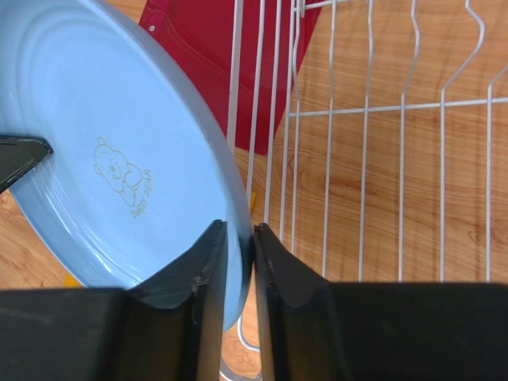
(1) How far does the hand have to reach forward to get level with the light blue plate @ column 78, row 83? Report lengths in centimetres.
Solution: about 7.1 centimetres
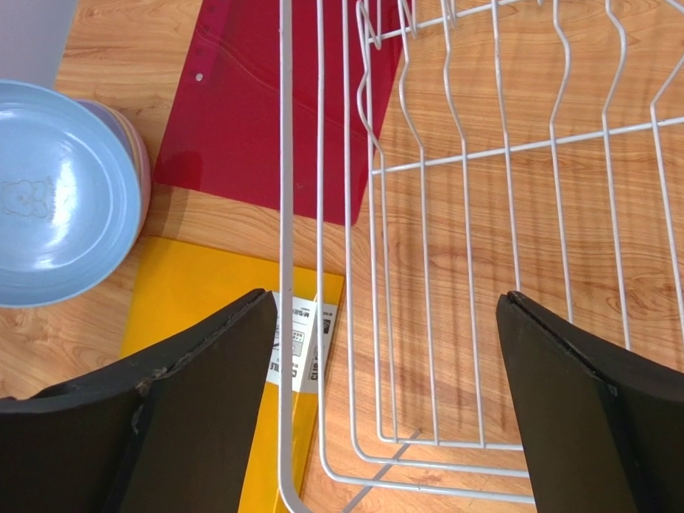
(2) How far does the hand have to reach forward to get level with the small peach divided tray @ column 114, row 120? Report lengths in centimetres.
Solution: about 29.3 centimetres
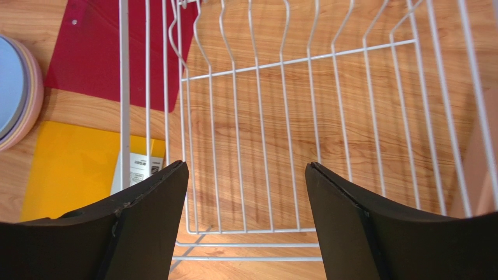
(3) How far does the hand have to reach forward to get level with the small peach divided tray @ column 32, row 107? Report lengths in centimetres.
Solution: about 20.5 centimetres
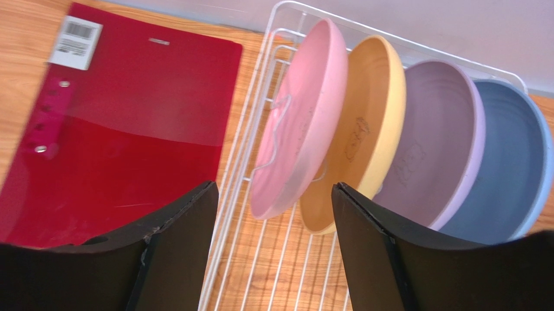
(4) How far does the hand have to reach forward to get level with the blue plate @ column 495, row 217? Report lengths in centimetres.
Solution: about 2.2 centimetres
